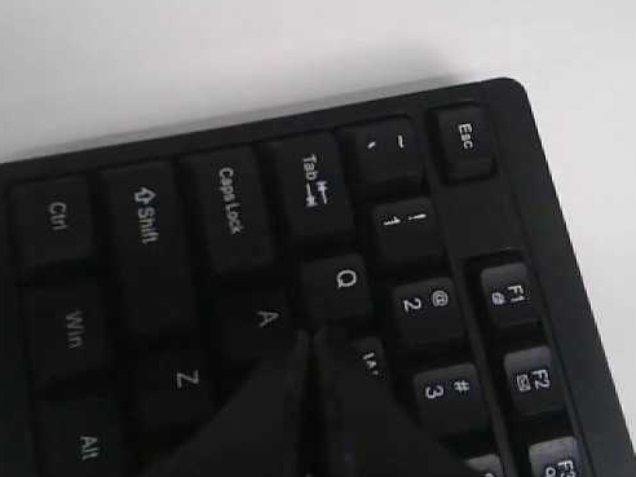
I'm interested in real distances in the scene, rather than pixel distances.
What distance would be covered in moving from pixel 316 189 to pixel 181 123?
46 mm

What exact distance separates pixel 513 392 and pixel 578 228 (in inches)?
2.31

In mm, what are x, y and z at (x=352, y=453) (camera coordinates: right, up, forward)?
(4, -24, 73)

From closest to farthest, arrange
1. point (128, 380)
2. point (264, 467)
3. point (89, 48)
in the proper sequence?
1. point (264, 467)
2. point (128, 380)
3. point (89, 48)

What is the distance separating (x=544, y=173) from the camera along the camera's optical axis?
0.155 metres

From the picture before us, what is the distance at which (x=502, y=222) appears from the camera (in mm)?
150

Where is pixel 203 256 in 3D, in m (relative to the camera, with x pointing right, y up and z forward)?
(-0.025, -0.004, 0.140)

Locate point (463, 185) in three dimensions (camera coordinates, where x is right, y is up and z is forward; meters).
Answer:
(0.034, 0.013, 0.151)

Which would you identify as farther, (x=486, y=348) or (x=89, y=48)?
(x=89, y=48)

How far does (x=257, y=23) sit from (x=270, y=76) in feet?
0.053

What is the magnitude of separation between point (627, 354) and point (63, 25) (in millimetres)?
172

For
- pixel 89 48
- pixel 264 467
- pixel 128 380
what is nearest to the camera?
pixel 264 467

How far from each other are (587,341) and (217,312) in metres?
0.083

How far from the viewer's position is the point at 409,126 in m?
0.152

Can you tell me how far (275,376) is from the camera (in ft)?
0.309

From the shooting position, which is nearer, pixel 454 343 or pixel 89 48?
pixel 454 343

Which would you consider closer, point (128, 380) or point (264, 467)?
point (264, 467)

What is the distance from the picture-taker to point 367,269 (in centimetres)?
14.5

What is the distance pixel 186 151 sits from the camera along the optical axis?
14.8cm

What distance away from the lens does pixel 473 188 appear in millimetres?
151

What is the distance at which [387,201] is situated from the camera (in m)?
0.147

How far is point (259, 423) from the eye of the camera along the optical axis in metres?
0.081
